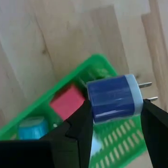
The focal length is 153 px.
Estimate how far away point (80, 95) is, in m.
0.163
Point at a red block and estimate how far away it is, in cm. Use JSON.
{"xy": [67, 103], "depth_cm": 16.0}
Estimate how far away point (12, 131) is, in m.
0.179
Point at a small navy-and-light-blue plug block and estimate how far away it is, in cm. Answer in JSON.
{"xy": [114, 98], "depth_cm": 10.0}
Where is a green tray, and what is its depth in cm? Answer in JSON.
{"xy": [115, 139], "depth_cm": 18.9}
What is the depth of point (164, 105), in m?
0.218
